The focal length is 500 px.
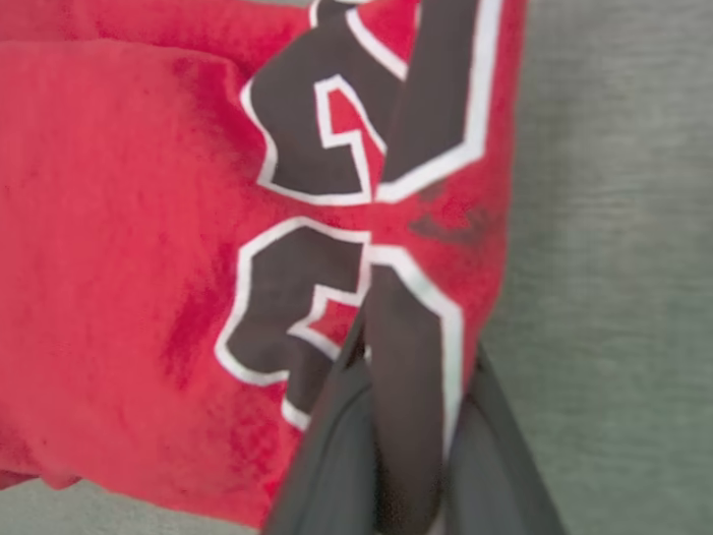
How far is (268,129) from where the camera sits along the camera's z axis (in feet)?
0.399

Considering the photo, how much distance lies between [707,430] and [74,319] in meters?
0.152

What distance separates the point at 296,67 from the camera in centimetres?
11.4

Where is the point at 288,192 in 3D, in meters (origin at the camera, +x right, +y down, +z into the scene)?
(-0.016, -0.018, 0.120)

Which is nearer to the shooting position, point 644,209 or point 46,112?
point 644,209

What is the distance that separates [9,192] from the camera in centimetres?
13.7

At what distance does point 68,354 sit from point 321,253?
72mm

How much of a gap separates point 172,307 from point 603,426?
0.342 feet

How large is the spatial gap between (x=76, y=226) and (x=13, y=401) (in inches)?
2.33

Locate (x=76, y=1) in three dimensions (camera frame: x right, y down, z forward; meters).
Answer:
(-0.085, -0.081, 0.156)

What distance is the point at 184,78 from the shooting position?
123 mm

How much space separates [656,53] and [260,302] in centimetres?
10.4

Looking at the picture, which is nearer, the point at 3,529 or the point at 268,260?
the point at 268,260

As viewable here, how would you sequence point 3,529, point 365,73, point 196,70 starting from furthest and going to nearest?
point 3,529 > point 196,70 > point 365,73

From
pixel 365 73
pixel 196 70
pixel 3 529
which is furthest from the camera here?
pixel 3 529

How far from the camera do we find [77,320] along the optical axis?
0.129 metres

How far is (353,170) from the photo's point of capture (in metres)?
0.112

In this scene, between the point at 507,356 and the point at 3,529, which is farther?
the point at 3,529

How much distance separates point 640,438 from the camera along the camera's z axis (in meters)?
0.109

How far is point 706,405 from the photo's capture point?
102mm

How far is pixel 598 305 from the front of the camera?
11.0cm

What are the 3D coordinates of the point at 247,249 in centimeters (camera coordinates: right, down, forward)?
(-2.4, -0.4, 11.4)

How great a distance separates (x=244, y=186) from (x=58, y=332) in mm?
63
